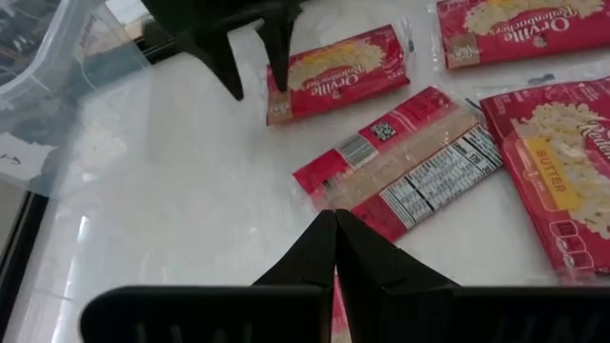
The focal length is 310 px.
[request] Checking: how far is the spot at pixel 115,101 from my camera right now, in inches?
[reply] Around 18 inches.
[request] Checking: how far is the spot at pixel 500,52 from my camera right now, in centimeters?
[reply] The spot at pixel 500,52 sits about 29 centimeters away.
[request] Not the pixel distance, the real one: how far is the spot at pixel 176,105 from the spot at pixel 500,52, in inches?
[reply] Roughly 15 inches.
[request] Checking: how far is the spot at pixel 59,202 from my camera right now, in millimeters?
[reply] Somewhere near 387 millimeters.
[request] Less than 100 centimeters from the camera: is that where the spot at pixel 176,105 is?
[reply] yes
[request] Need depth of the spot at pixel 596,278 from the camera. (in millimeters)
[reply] Somewhere near 180 millimeters.
